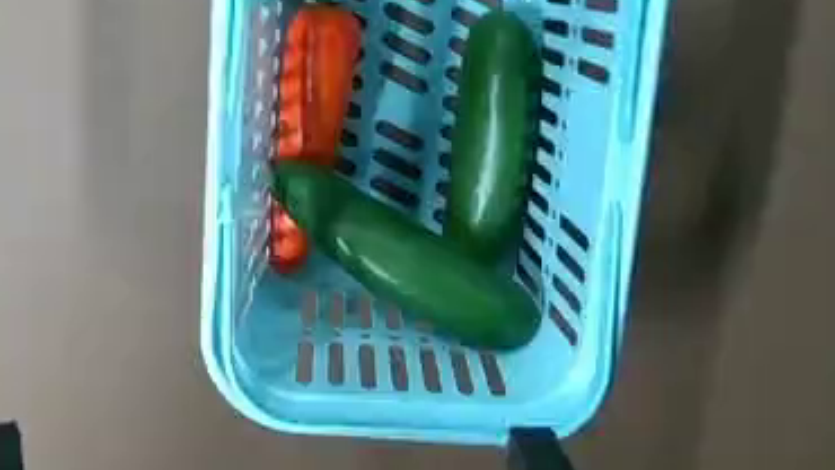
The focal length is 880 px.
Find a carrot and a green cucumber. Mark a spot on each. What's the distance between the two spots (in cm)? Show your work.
Carrot: at (323, 37), depth ≈ 49.7 cm
Green cucumber: at (409, 265), depth ≈ 47.9 cm
Gap across the image ≈ 13.5 cm
Depth gap = 49.7 - 47.9 = 1.8 cm
Distance = √(gap across the image² + depth gap²) = √(13.5² + 1.8²) = 13.6 cm
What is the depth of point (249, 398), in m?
0.416
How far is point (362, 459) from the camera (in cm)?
59.2
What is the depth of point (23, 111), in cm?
54.9
